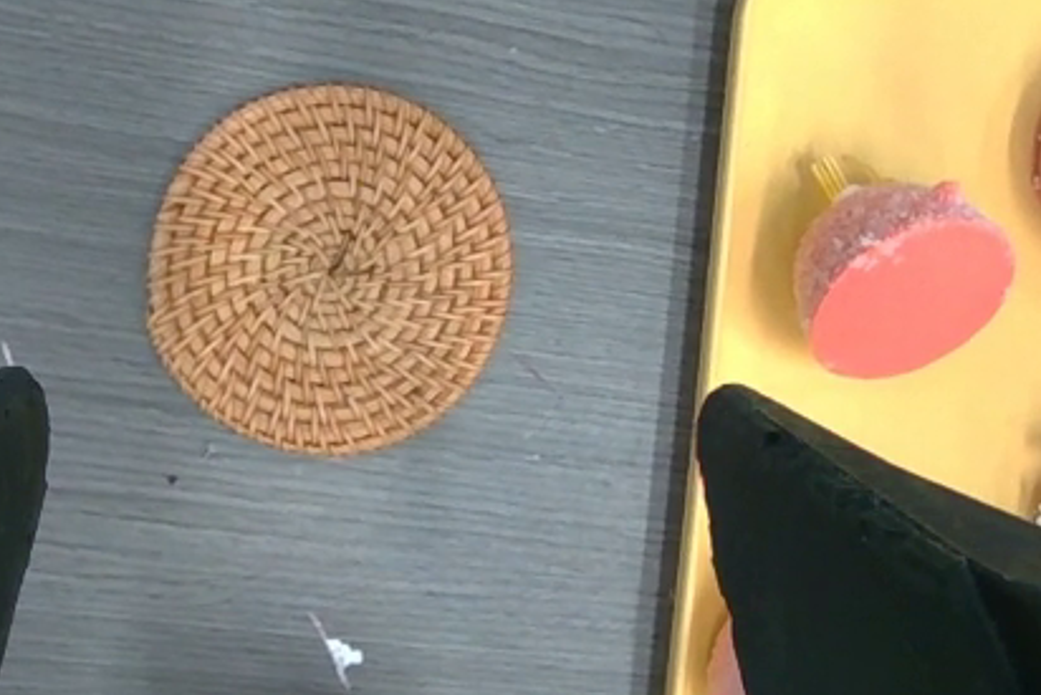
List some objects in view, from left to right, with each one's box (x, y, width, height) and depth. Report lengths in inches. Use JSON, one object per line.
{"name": "round woven coaster", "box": [149, 86, 364, 369], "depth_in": 11.4}
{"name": "pink plastic object", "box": [796, 182, 220, 197], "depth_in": 10.8}

